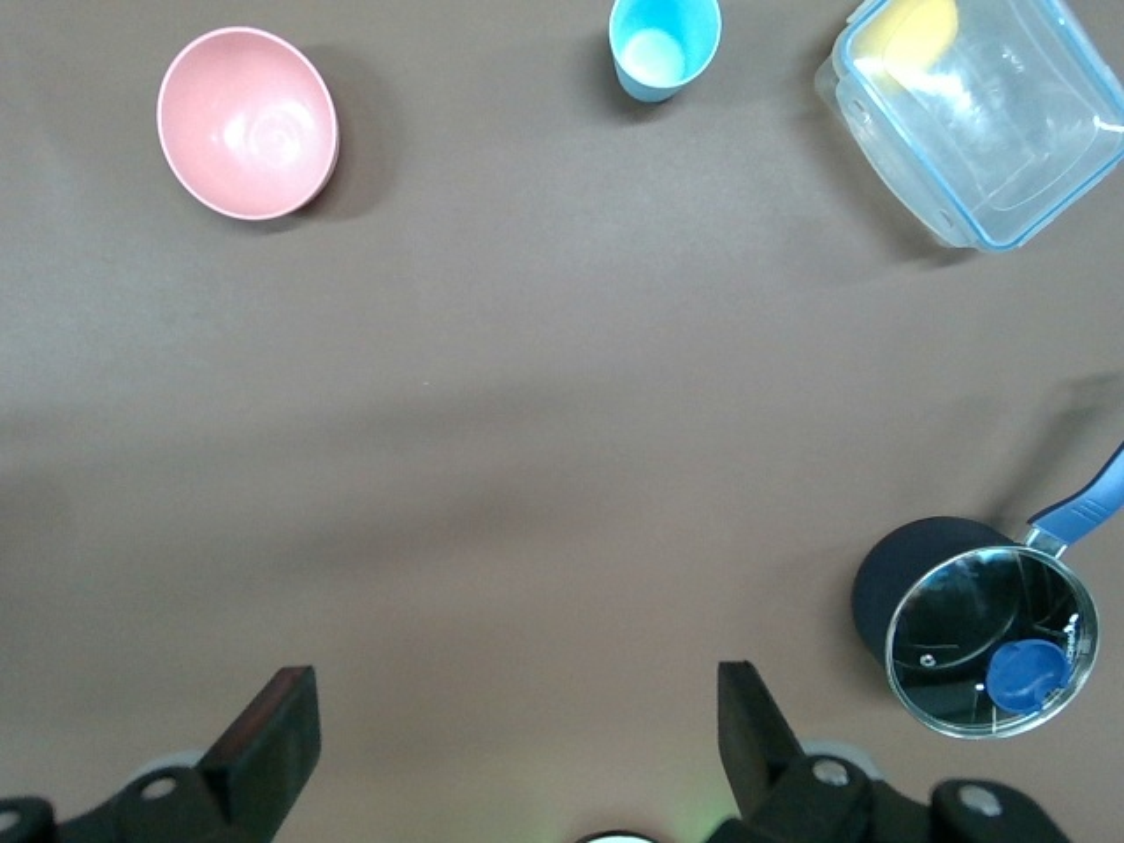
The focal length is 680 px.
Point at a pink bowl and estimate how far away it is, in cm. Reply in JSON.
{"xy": [248, 127], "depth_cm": 54.9}
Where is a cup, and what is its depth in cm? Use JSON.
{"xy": [661, 39], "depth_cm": 53.7}
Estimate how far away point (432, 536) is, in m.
0.624
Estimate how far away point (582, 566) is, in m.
0.626
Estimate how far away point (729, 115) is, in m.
0.548
